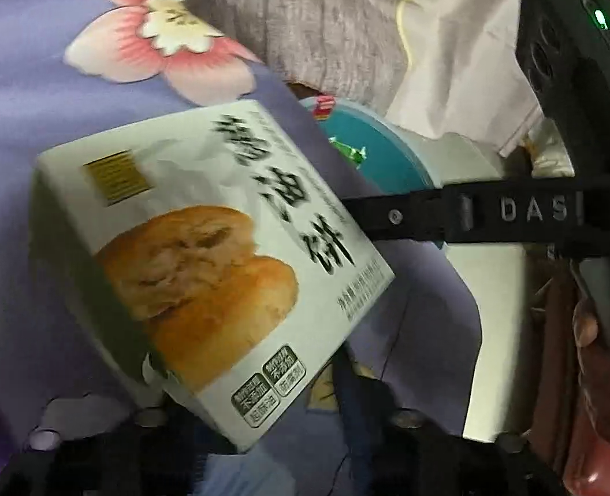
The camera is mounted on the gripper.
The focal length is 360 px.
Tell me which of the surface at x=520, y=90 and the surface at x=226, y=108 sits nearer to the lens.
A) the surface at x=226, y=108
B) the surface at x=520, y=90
A)
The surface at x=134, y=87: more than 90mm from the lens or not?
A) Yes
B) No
A)
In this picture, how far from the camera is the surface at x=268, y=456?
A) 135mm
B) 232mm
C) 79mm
A)
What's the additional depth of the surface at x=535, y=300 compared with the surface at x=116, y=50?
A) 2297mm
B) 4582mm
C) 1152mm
C)
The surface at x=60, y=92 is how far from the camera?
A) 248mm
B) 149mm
B)
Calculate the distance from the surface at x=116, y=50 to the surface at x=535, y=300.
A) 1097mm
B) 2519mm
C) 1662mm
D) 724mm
C)
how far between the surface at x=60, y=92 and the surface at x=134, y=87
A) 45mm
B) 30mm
A)
